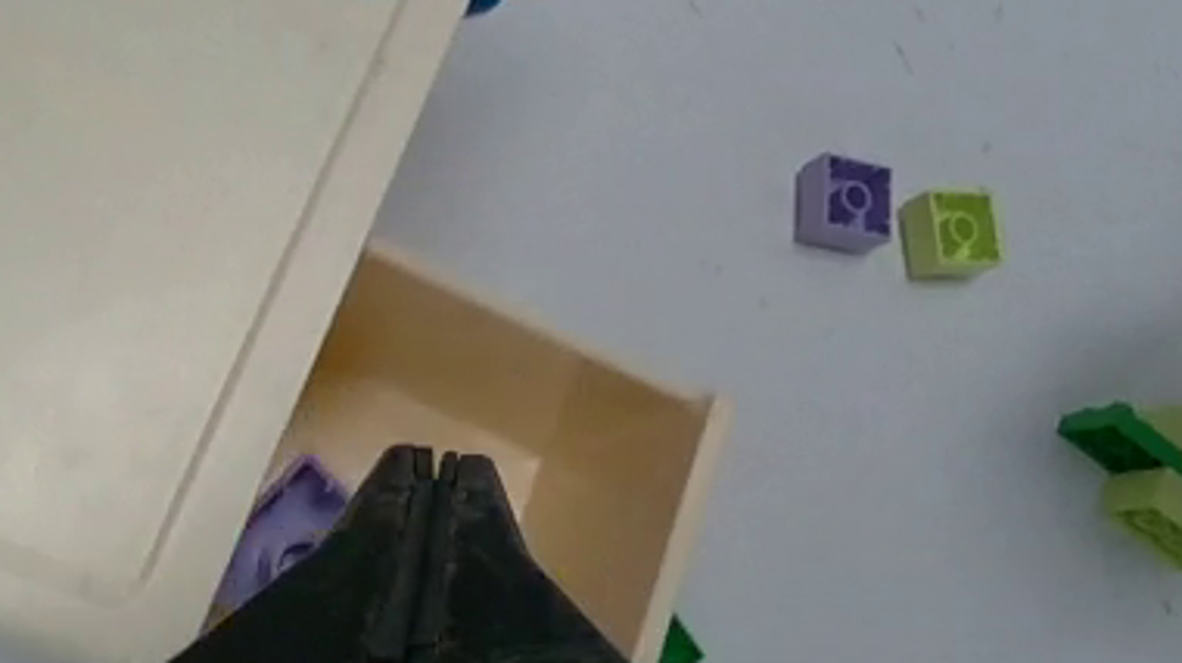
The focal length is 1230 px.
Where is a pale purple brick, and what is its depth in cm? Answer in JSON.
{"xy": [841, 191], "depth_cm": 48.7}
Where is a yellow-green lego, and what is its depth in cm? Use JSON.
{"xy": [953, 238], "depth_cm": 50.3}
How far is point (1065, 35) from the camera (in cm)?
57.2
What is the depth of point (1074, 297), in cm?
54.1
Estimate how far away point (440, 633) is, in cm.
8.8
